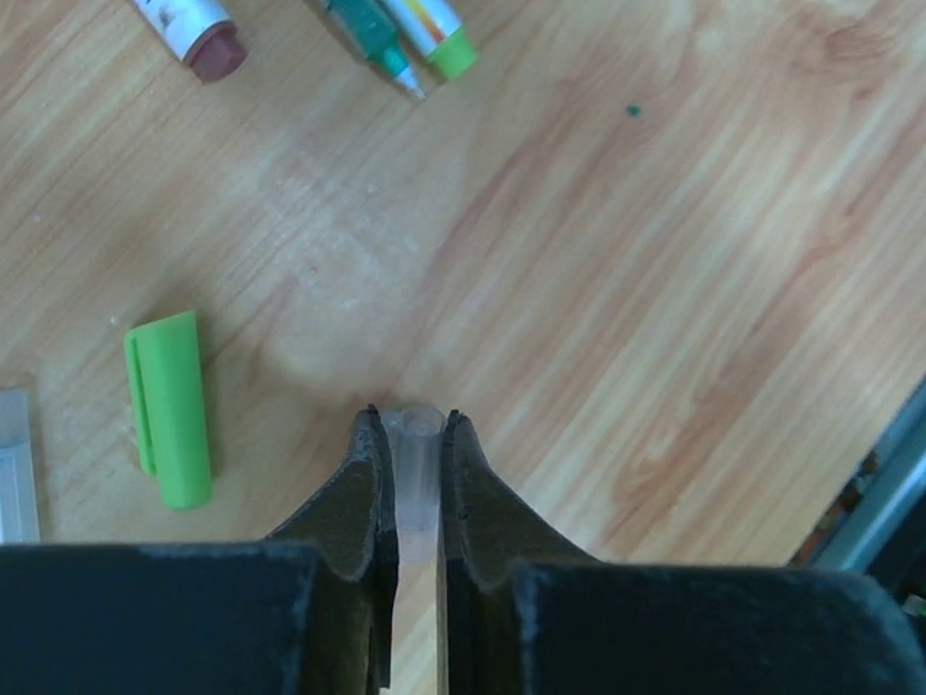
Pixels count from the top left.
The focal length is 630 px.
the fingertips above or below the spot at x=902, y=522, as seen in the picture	above
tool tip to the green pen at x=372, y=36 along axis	6 cm
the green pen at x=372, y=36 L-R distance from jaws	left by 1 cm
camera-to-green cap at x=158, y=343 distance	12 cm
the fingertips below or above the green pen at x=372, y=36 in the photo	below
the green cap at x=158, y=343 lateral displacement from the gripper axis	left by 5 cm
